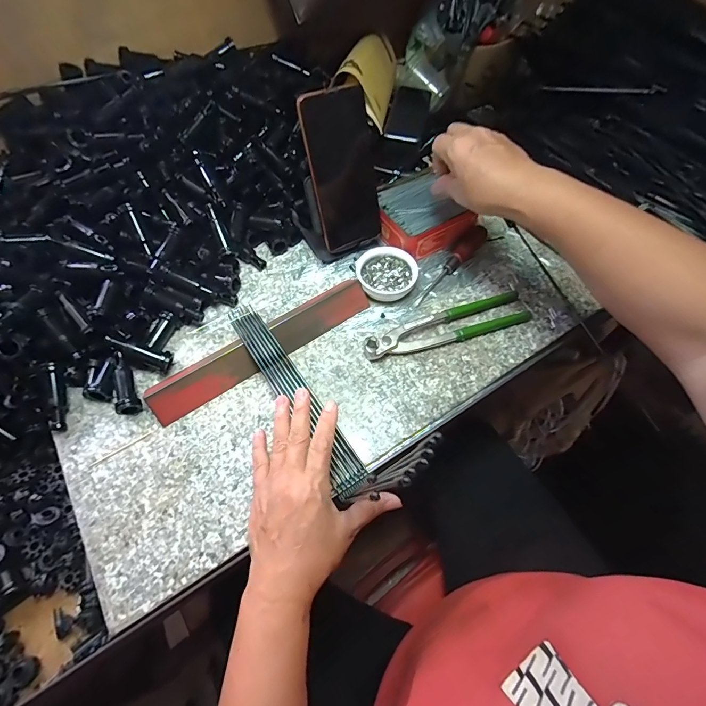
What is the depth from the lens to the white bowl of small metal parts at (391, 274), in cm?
48.3
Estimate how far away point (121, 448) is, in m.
0.38
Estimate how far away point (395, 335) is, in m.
0.44
